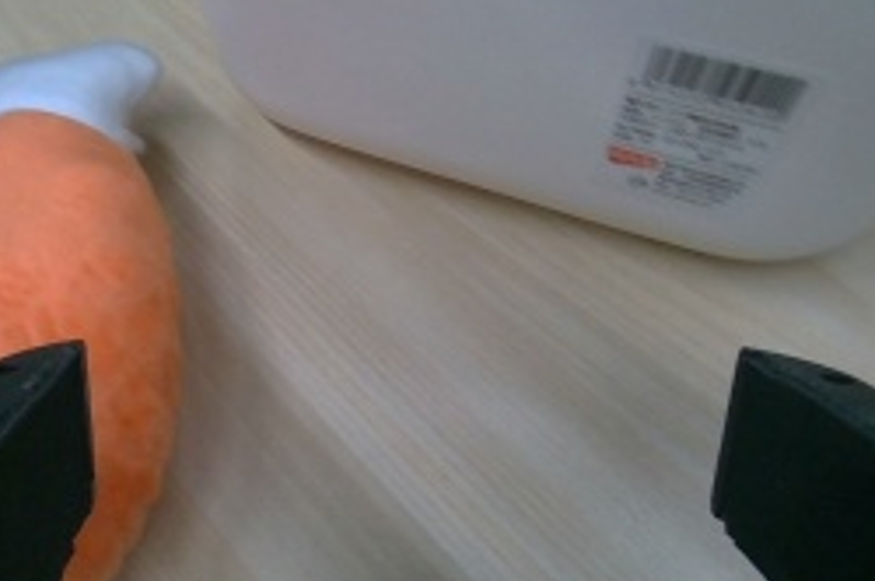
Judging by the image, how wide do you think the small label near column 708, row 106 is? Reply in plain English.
Around 0.027 m, I'd say.
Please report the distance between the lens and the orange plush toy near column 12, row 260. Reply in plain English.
It's roughly 0.141 m from the lens.
